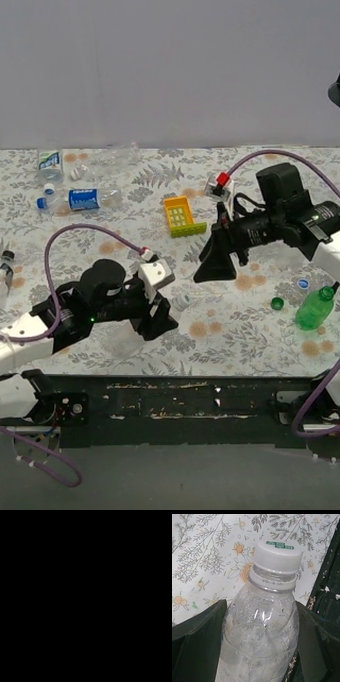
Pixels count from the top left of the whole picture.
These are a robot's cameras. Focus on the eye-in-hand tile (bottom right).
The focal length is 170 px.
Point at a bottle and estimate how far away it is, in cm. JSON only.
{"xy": [261, 626], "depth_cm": 10.7}
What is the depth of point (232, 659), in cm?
11.7
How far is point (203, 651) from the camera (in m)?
0.092
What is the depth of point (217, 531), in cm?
30.0
